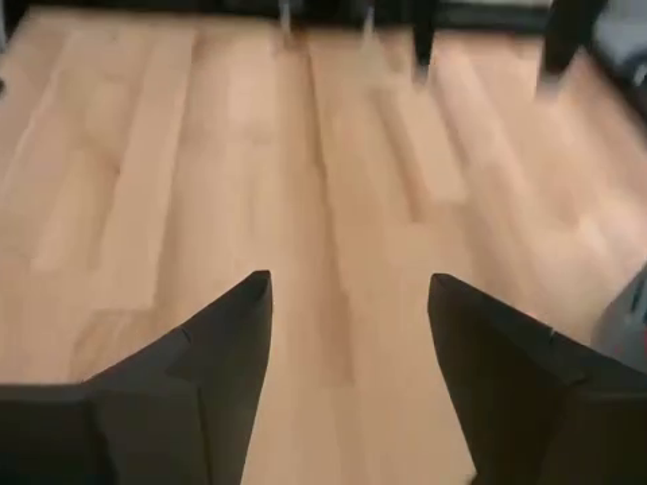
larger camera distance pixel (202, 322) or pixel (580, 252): Pixel (580, 252).
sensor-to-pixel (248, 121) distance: 17.1 inches.
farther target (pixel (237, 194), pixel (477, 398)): Pixel (237, 194).
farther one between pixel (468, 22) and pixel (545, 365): Pixel (468, 22).
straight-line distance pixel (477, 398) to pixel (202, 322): 2.1 inches.
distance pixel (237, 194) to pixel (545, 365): 13.3 inches.
